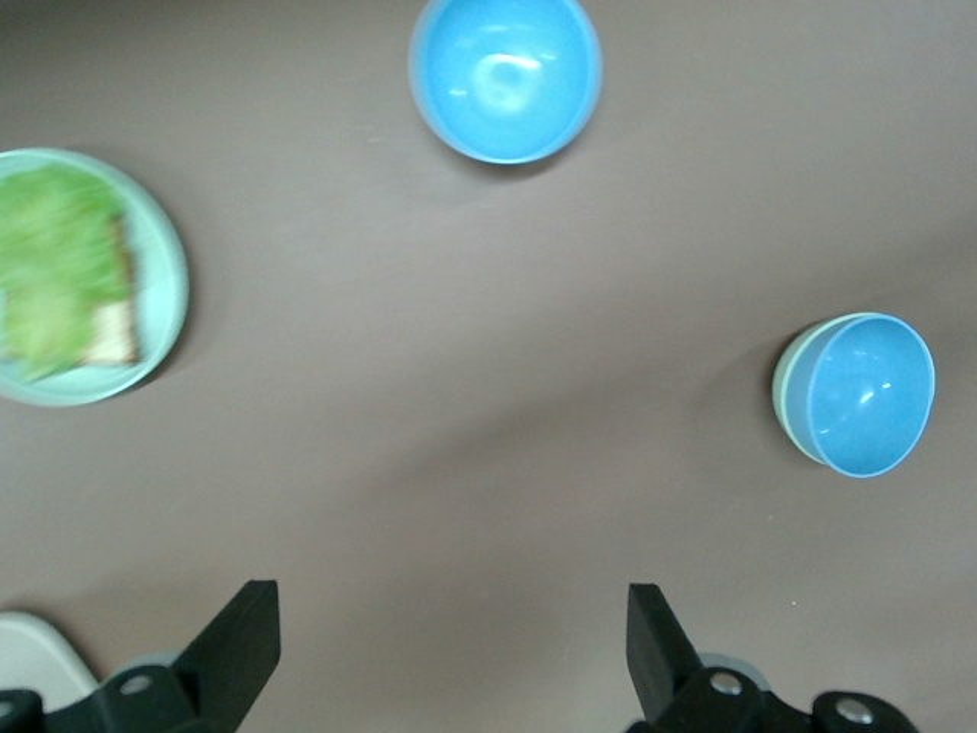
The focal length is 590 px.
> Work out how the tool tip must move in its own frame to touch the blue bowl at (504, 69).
You'd move 0.02 metres right, 0.28 metres up and 0.34 metres forward.
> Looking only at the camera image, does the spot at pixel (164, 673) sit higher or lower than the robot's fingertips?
In the camera image, the spot at pixel (164, 673) appears lower than the robot's fingertips.
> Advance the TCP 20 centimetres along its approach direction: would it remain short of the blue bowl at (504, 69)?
Yep.
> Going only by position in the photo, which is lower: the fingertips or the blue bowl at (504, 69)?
In the photo, the fingertips appear lower than the blue bowl at (504, 69).
